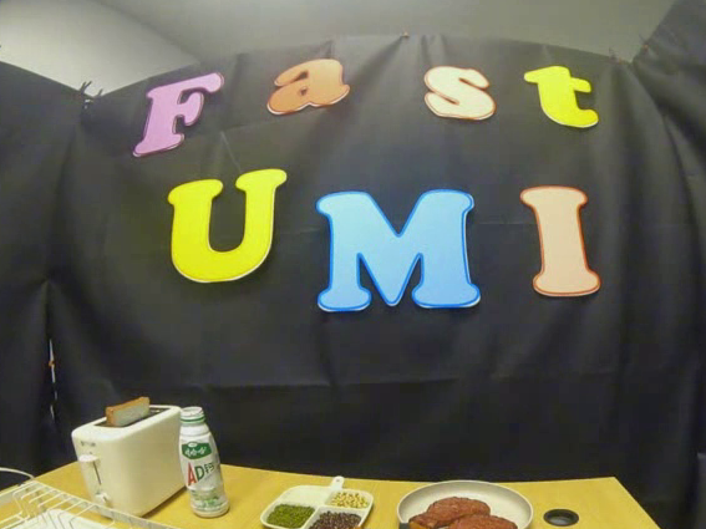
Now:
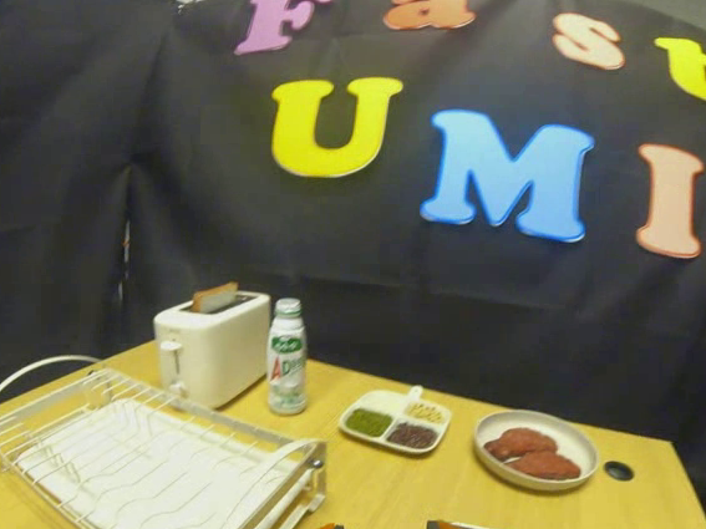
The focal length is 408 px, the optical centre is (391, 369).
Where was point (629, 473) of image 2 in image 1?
[573, 517]
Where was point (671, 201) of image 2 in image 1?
[561, 240]
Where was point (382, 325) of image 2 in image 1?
[299, 419]
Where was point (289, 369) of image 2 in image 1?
[203, 473]
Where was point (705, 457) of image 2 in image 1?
[662, 478]
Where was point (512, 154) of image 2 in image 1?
[397, 229]
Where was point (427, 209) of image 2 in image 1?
[324, 301]
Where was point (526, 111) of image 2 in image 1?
[405, 181]
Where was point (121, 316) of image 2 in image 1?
[55, 438]
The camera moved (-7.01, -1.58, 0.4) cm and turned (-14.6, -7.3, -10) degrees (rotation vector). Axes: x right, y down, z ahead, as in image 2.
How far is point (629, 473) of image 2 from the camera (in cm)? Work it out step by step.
In image 1: (573, 517)
Lens distortion: too large to triangulate
Estimated depth ~ 55.7 cm
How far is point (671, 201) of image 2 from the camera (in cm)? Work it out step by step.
In image 1: (561, 240)
Lens distortion: too large to triangulate
Estimated depth ~ 66.8 cm
